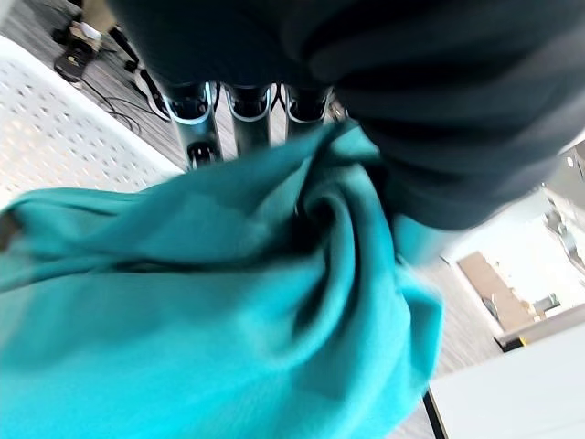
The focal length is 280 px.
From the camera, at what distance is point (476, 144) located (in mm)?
65

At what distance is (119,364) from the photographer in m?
0.096

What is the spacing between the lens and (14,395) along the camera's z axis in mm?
96

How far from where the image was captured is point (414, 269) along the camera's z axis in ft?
0.376

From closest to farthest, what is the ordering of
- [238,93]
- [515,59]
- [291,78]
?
[515,59]
[291,78]
[238,93]

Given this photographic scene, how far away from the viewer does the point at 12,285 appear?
0.118m

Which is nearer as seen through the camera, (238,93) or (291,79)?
(291,79)

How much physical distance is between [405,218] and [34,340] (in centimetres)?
14.4

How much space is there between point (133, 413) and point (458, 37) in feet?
0.440

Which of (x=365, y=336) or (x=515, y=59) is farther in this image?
(x=365, y=336)

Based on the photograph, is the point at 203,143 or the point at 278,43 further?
the point at 203,143

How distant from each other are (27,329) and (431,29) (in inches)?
6.20

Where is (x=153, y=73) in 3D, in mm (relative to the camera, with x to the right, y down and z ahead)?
(-44, -49, 87)

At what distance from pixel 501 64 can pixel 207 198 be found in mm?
86

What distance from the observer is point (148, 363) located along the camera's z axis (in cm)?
9.1

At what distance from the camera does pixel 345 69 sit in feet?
0.205

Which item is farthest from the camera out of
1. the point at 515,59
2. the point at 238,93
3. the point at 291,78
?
the point at 238,93

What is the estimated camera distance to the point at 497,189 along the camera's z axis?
0.075m

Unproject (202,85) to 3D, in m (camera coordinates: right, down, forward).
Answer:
(-0.035, -0.055, 0.104)

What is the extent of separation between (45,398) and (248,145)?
0.419 ft

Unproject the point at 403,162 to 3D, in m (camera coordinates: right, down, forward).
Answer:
(0.029, -0.021, 0.080)

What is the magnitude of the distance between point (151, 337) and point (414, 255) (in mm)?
95

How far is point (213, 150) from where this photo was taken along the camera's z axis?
13.1 cm
